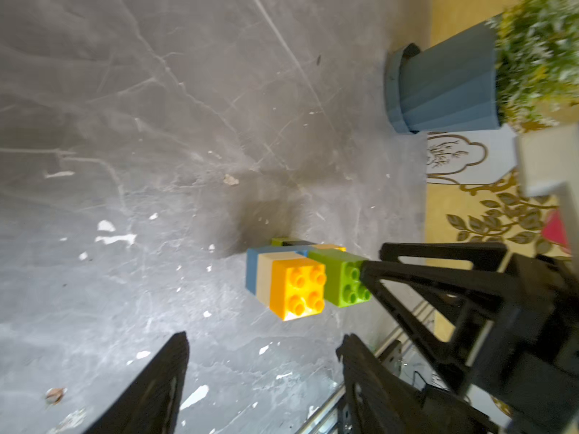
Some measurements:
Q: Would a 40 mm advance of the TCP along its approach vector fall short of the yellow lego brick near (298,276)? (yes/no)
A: yes
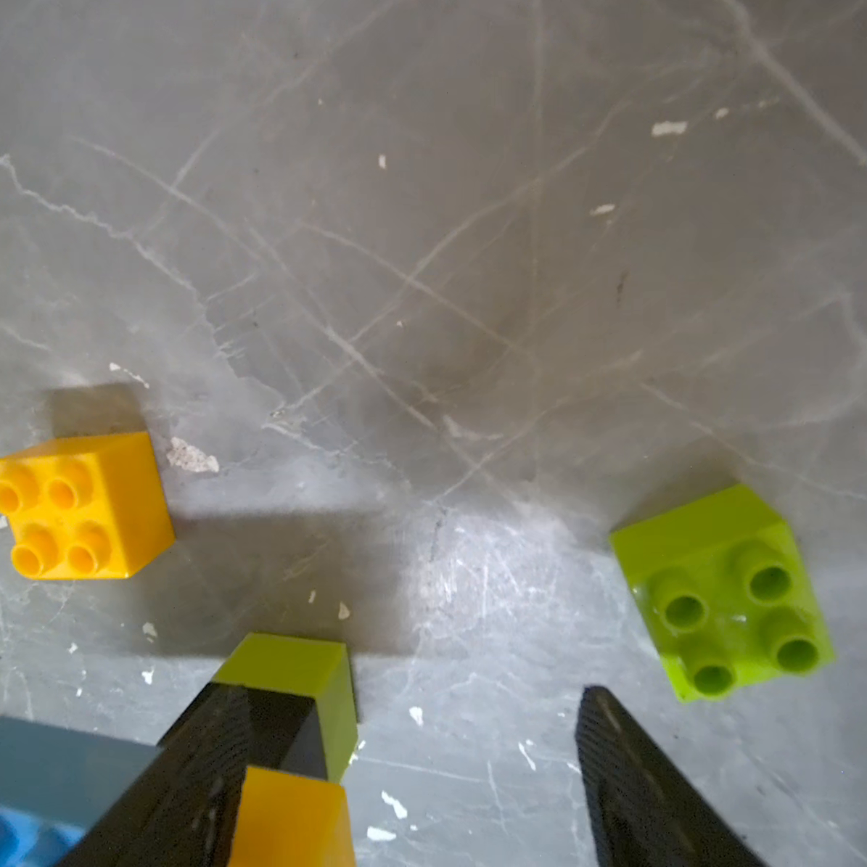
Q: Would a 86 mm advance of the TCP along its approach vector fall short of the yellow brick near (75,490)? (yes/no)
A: no
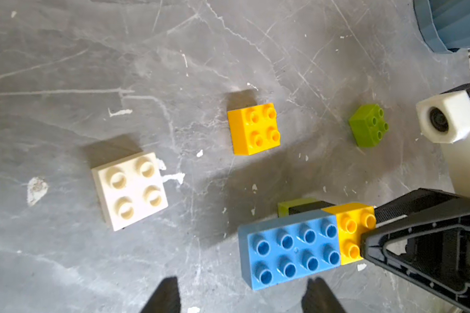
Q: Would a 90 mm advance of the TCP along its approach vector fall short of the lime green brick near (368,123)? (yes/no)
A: yes
